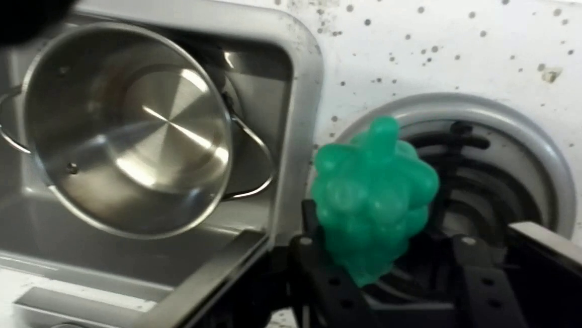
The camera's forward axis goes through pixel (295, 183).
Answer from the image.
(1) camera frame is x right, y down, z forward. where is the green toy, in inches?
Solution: (1.1, 0.1, 5.0)
